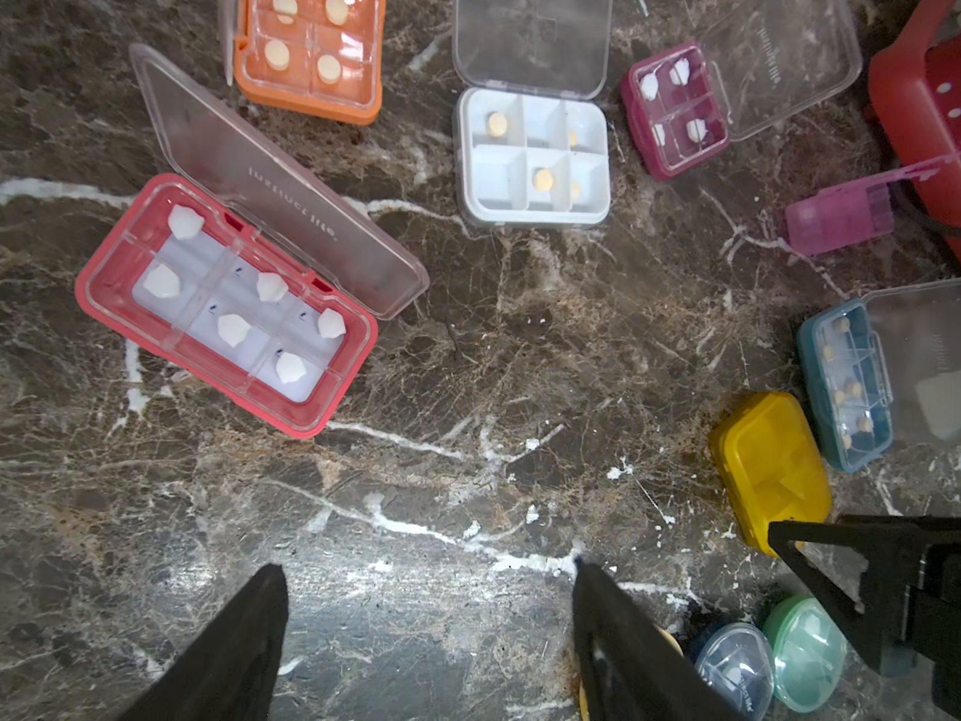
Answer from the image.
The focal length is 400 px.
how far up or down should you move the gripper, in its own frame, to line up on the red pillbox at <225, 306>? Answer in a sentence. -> The TCP, moving up or down in gripper coordinates to center on the red pillbox at <225, 306>, needs to go 0.024 metres up.
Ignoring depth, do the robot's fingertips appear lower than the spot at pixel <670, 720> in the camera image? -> No.
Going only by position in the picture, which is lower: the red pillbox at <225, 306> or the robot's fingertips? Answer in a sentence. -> In the picture, the robot's fingertips appear lower than the red pillbox at <225, 306>.
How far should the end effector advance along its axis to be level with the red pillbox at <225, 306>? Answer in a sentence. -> The fingertips would draw level with the red pillbox at <225, 306> after a forward move of 0.118 metres.
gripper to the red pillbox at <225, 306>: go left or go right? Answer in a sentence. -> From the hand's current position, the red pillbox at <225, 306> is to the left.
